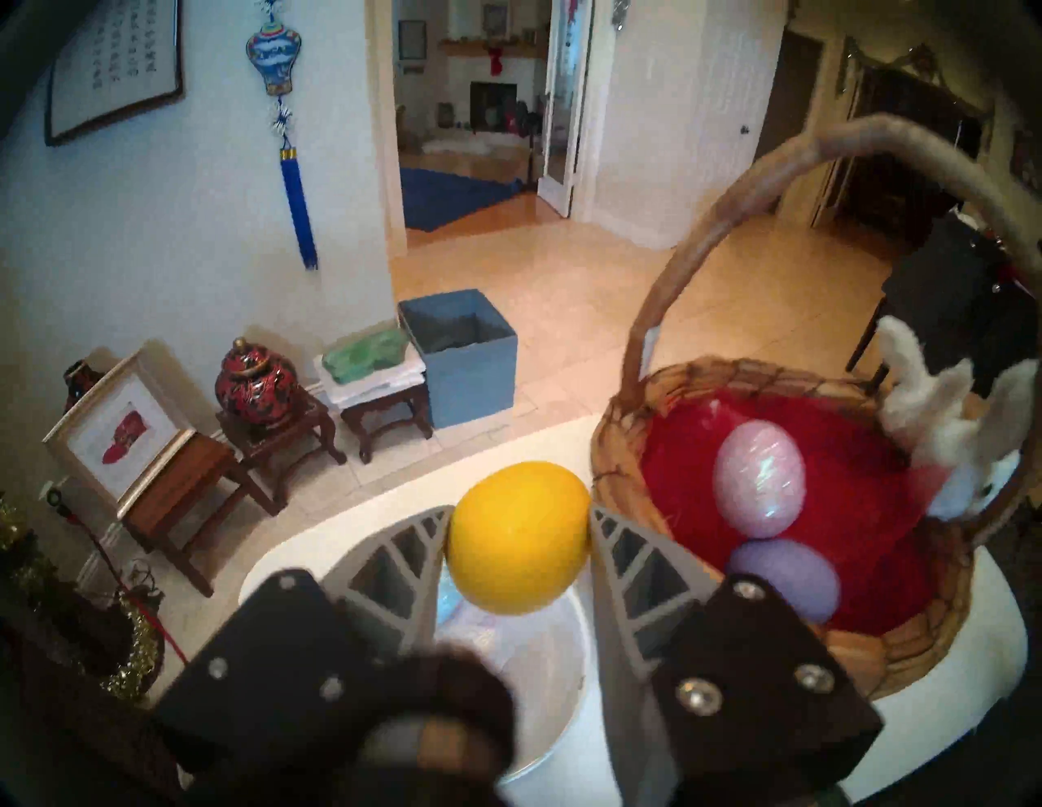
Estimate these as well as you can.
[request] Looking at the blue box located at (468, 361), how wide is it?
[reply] Approx. 32.0cm
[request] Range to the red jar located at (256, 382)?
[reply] Approx. 93.7cm
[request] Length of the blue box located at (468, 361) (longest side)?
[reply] Approx. 51.9cm
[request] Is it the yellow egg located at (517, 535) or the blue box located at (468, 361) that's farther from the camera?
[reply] The blue box
